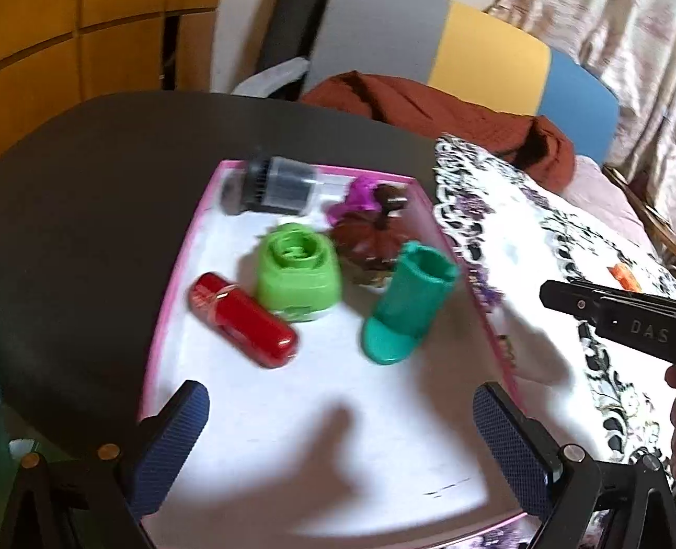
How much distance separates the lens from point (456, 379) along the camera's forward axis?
0.624 ft

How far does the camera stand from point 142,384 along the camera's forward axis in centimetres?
15.3

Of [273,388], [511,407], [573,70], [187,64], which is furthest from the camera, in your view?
[187,64]

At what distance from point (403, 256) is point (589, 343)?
245 mm

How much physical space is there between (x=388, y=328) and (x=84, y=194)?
0.33m

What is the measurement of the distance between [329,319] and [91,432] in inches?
6.58

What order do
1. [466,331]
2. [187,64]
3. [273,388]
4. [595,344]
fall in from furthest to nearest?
1. [187,64]
2. [595,344]
3. [466,331]
4. [273,388]

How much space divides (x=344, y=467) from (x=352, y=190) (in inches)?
8.15

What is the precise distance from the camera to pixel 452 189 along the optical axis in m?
0.37

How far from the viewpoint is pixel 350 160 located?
14.70 inches

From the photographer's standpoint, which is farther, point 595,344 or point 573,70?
point 573,70

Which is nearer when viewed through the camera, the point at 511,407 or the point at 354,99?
the point at 511,407

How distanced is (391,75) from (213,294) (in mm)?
981

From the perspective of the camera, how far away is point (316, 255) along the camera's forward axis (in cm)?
18.5

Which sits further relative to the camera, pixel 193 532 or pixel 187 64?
pixel 187 64

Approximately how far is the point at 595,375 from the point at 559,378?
0.07 metres

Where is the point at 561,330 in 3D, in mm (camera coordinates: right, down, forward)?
(213, 50, 248)

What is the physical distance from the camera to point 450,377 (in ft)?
0.63

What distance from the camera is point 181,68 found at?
89.8 cm

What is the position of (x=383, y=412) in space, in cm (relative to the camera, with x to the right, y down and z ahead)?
(2.5, 7.7, 16.6)

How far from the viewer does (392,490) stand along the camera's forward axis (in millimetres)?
135

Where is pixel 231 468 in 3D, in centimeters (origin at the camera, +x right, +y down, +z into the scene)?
(-5.2, 9.3, 12.9)

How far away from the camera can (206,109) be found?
1.430 ft
